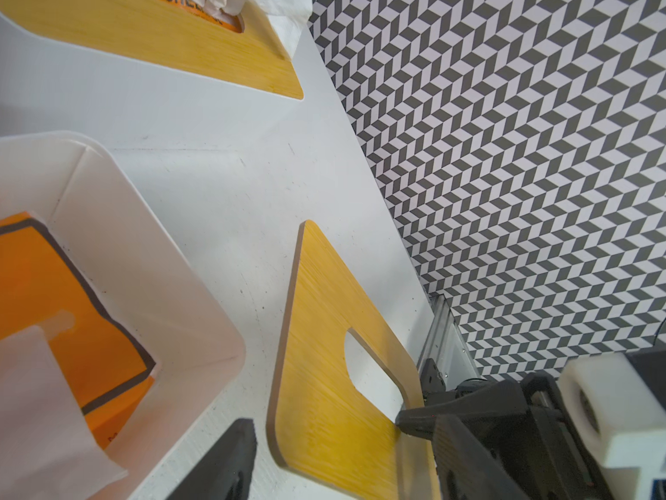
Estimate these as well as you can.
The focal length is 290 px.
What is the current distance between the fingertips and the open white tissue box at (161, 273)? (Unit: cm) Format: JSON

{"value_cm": 12.4}

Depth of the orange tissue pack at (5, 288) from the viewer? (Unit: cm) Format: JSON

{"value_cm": 11.1}

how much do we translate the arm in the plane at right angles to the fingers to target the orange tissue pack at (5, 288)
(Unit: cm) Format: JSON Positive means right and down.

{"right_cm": -12.6, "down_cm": -2.9}

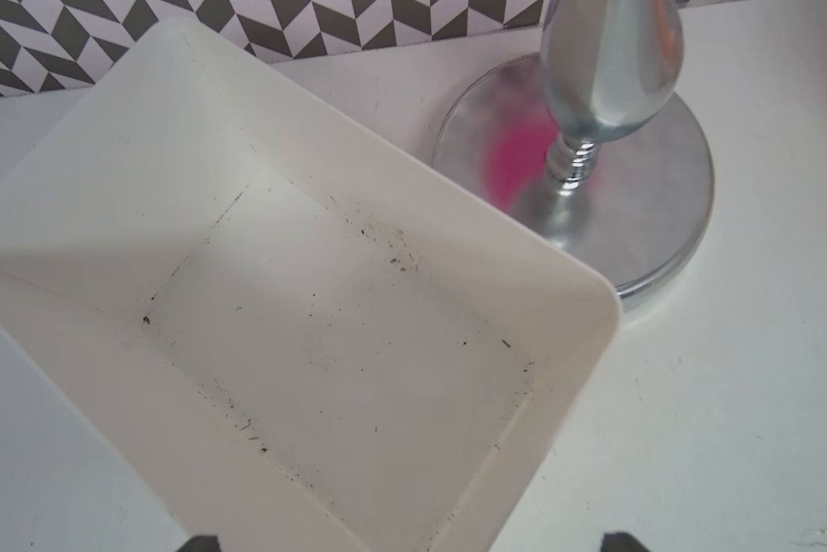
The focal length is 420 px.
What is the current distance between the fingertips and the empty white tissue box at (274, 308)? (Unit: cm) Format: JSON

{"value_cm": 17.4}

